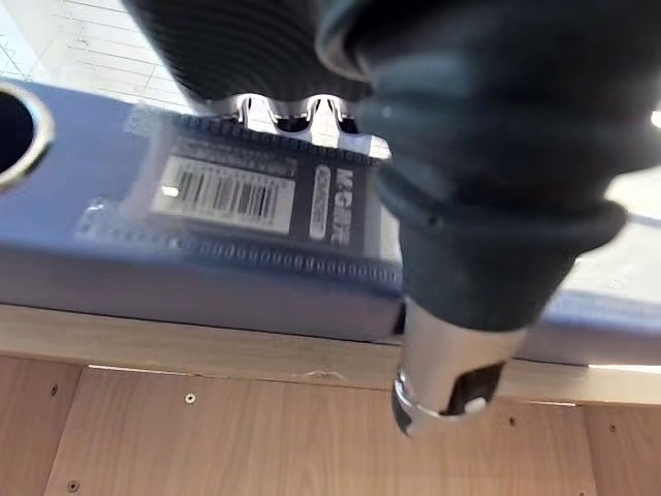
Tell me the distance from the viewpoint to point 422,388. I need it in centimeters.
Around 7.7 cm.
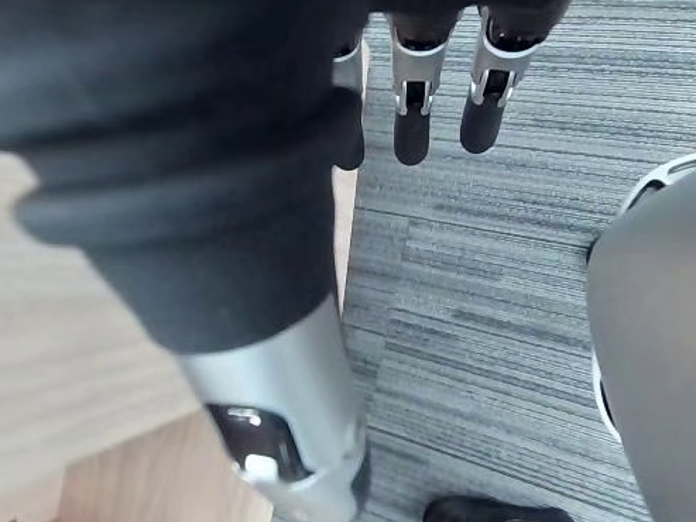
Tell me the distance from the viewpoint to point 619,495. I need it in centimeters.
Around 51.8 cm.
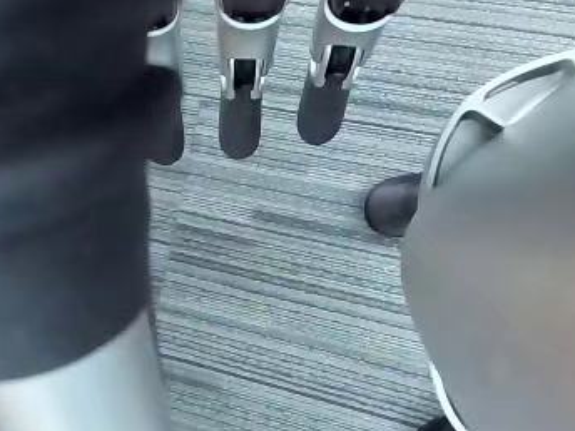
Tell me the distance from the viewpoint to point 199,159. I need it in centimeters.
Around 61.0 cm.
